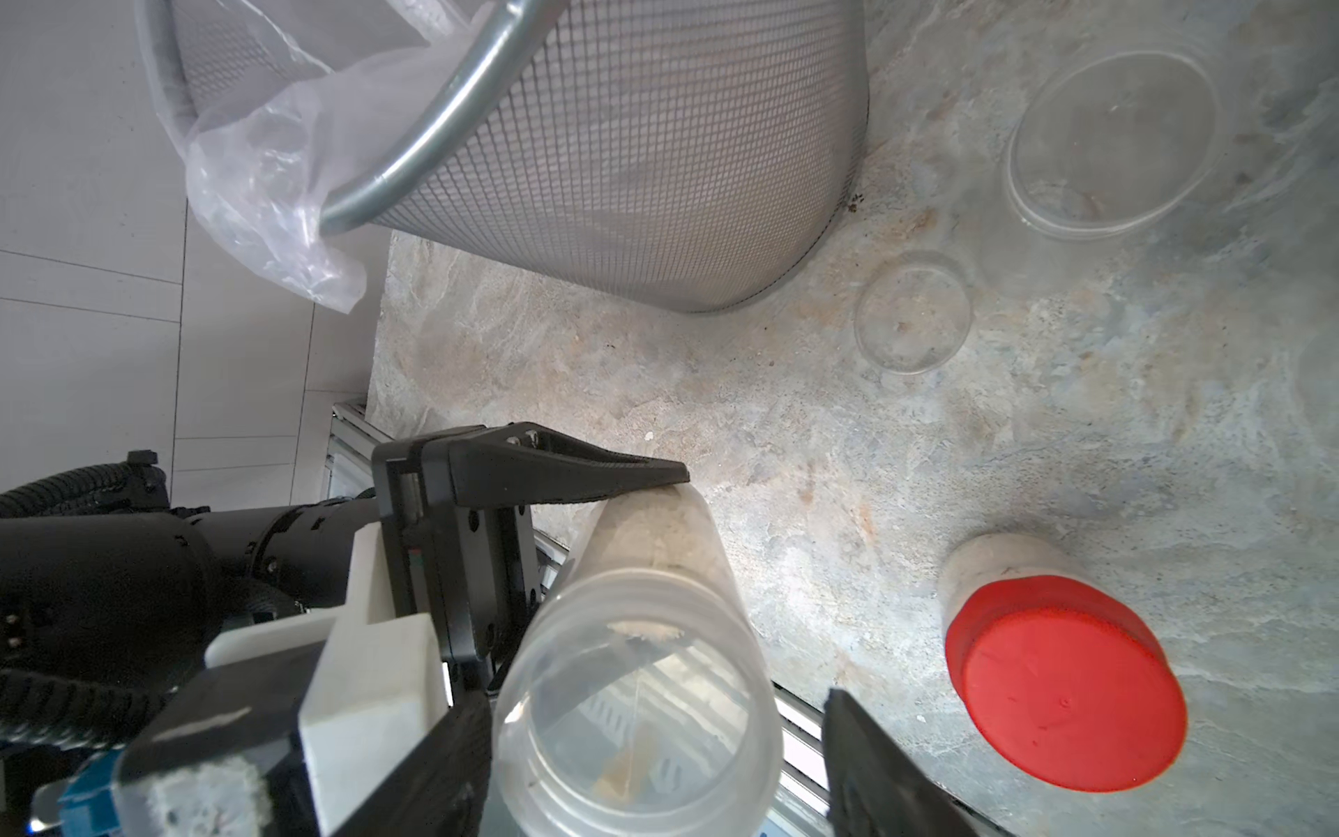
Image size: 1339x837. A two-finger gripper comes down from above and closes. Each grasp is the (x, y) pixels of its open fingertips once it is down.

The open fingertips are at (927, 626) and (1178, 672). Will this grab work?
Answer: Yes

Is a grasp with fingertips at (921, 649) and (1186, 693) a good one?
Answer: Yes

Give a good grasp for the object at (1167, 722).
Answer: [[932, 676], [1180, 633]]

